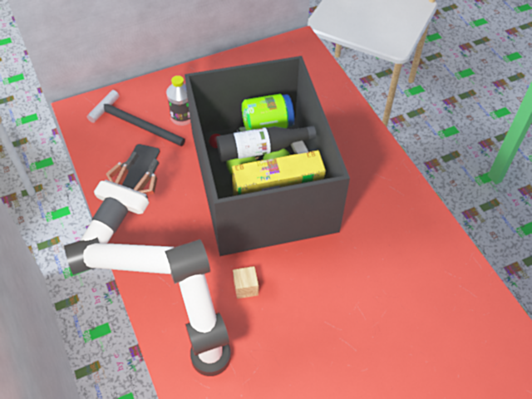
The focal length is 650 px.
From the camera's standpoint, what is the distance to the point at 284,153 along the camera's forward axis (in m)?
1.63

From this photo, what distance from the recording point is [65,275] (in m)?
2.46

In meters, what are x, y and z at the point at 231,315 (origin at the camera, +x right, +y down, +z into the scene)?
(-0.078, 0.261, 1.457)

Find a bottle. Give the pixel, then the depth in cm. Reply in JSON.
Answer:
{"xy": [178, 101], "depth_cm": 171.2}

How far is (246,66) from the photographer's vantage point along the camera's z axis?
63.35 inches

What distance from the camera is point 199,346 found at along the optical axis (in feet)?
4.14

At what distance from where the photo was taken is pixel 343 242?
157.1 cm

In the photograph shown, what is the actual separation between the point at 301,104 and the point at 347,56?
1564 millimetres

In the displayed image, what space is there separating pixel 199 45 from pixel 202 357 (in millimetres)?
999

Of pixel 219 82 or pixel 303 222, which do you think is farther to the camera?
pixel 219 82

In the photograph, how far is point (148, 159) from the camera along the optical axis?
5.598ft

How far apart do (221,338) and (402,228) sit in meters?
0.57

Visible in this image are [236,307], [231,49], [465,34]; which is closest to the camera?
[236,307]

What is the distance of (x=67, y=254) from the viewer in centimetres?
132.6

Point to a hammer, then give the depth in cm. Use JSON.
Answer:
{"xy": [131, 119], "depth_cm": 176.7}

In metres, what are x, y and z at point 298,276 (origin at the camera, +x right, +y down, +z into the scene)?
(0.077, 0.180, 1.516)

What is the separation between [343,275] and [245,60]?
770mm

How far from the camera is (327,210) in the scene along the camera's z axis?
1.49 m

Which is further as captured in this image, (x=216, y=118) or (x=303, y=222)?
(x=216, y=118)
